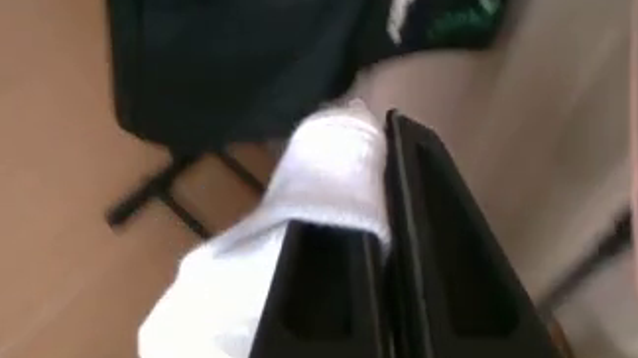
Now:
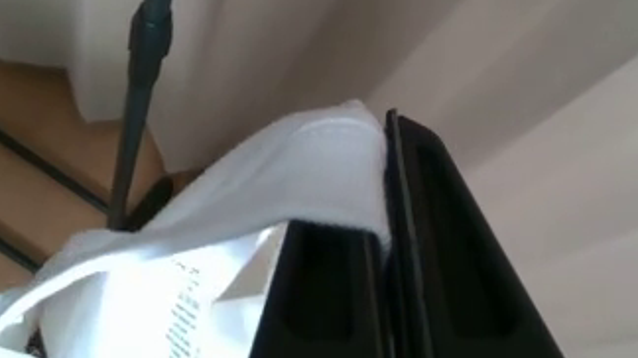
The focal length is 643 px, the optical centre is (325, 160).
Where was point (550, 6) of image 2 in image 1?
out of view
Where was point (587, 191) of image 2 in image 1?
out of view
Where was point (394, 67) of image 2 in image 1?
out of view
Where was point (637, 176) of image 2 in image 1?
out of view
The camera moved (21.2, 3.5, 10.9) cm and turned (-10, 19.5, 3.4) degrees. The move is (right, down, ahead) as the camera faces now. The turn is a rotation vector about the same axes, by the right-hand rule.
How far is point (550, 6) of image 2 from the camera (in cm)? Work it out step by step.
Match in image 1: out of view, so can't triangulate
Estimated depth ≈ 61.9 cm
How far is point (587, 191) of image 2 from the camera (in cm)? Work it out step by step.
Match in image 1: out of view, so can't triangulate
Estimated depth ≈ 78.5 cm
